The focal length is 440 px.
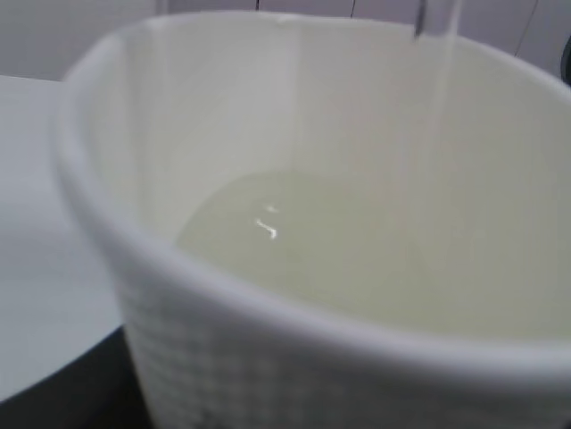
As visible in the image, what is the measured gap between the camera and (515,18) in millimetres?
886

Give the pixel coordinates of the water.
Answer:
[322, 260]

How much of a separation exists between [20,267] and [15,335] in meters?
0.054

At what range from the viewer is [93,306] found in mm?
259

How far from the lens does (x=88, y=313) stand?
0.255 m

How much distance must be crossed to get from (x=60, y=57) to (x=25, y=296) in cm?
42.3

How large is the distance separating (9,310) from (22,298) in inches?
0.41

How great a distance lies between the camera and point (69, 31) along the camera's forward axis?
0.570 m

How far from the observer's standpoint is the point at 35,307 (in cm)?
25.2

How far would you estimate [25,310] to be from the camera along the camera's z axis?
0.249 meters

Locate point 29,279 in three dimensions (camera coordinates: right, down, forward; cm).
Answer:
(-15.5, 4.8, 26.9)

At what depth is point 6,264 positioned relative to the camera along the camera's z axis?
275 mm

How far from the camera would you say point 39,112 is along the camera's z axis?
0.445 metres

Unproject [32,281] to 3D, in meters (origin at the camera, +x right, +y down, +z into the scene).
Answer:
(-0.152, 0.049, 0.267)

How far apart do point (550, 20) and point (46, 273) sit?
1.023 meters
